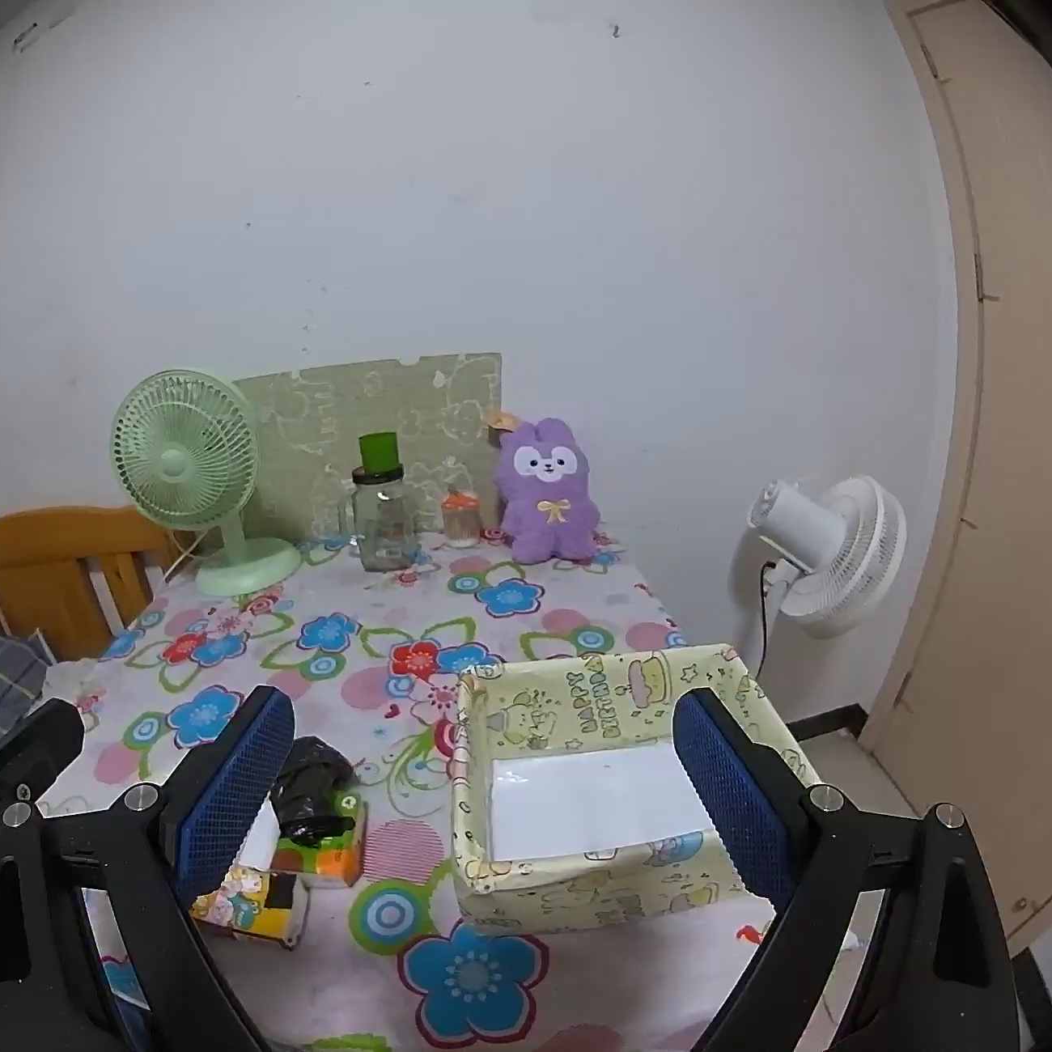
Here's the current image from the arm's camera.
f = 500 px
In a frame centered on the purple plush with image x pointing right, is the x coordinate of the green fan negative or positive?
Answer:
Negative
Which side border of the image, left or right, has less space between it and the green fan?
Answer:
Left
